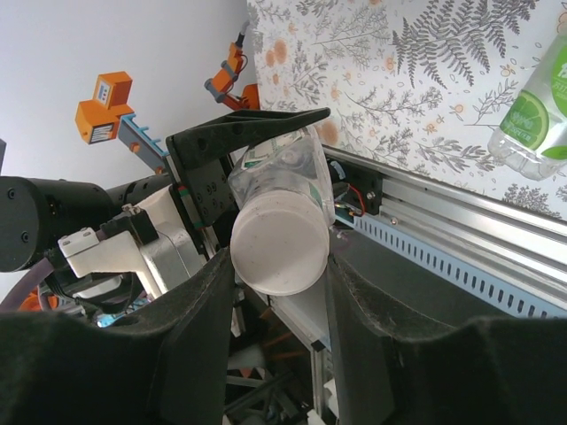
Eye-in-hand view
Can you estimate how wide the pale round plastic cap actually is?
0.037 m

Guess how far the pale round plastic cap is from the lens.
0.132 m

